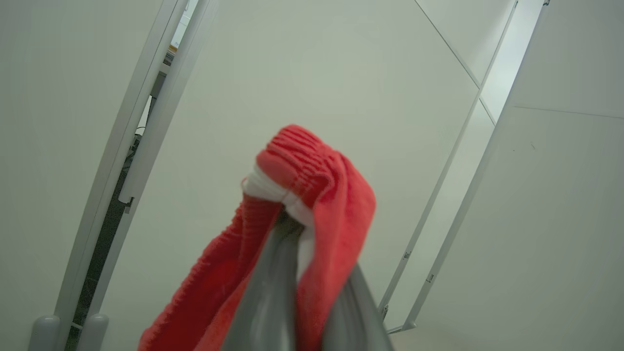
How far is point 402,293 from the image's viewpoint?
1.007 metres

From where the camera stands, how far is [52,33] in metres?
0.314

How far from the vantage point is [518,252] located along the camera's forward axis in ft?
2.414

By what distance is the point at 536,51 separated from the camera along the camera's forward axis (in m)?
0.838

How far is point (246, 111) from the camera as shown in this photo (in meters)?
0.509

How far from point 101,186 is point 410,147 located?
889 mm

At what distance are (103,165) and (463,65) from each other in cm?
113.7

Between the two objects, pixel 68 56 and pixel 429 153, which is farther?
pixel 429 153

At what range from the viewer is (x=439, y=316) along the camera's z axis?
2.772 ft

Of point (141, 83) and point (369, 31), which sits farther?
point (369, 31)

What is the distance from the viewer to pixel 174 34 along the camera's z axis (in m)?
0.400

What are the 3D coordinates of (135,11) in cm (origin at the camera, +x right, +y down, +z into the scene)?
(-27.6, -26.0, 36.2)

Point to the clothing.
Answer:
[331, 195]

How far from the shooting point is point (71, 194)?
38.4 cm

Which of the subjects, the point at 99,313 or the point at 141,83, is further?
the point at 99,313

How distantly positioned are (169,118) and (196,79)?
0.088m

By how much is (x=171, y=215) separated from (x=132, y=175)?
107 mm

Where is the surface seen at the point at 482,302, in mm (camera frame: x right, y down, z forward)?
(573, 422, 759)
